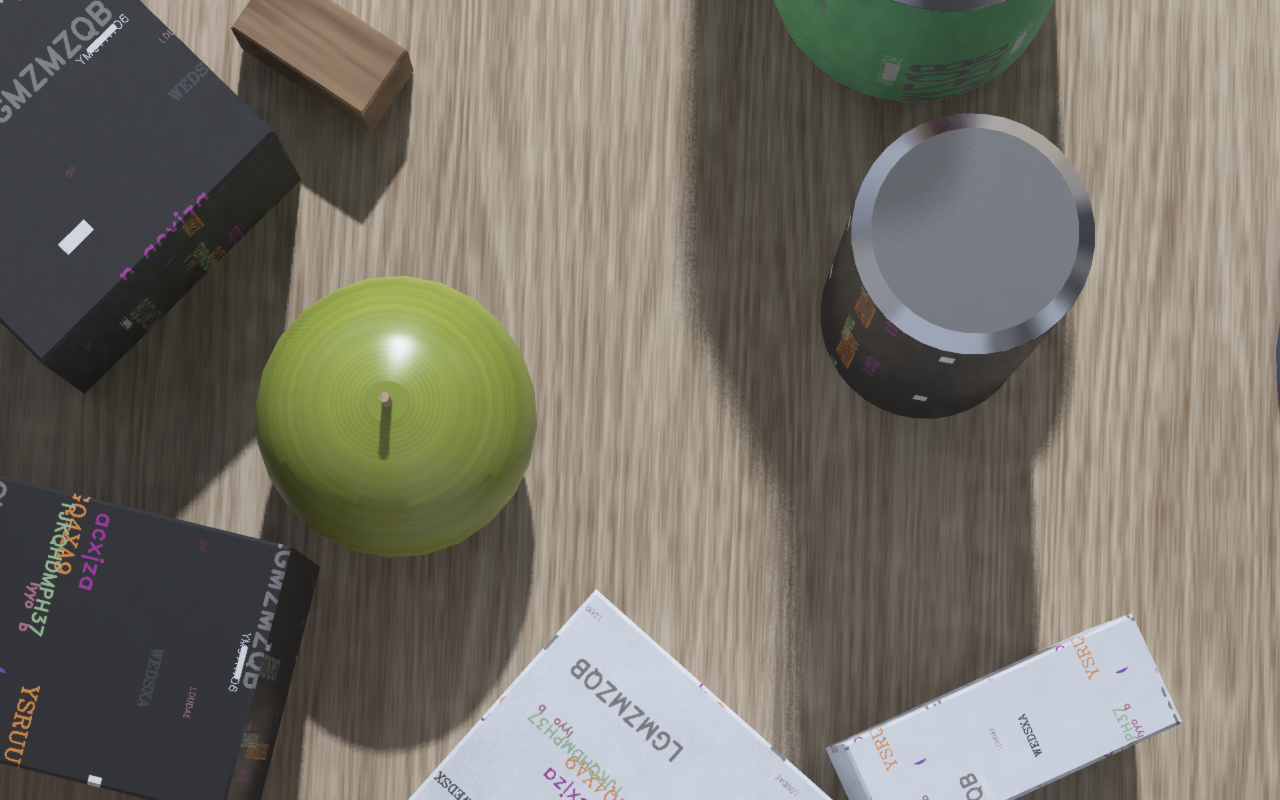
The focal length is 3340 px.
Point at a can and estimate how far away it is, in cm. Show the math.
Location: (955, 264)
Endpoints: (845, 227), (1069, 309)
Apparent span = sqrt((1069 - 845)**2 + (309 - 227)**2) = 239 px
Actual span ~ 5.2 cm
Distance from the camera = focal length * actual span / apparent span = 3340 * 5.2 / 239 = 72.7 cm
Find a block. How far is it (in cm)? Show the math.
Location: (326, 55)
Endpoints: (298, 86), (347, 11)
Apparent span = sqrt((347 - 298)**2 + (86 - 11)**2) = 90 px
Actual span ~ 2.3 cm
Distance from the camera = focal length * actual span / apparent span = 3340 * 2.3 / 90 = 85.4 cm
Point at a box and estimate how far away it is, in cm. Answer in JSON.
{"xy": [1016, 724], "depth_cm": 76.6}
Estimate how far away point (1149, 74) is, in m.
0.861
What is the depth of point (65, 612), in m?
0.774
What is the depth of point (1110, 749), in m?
0.765
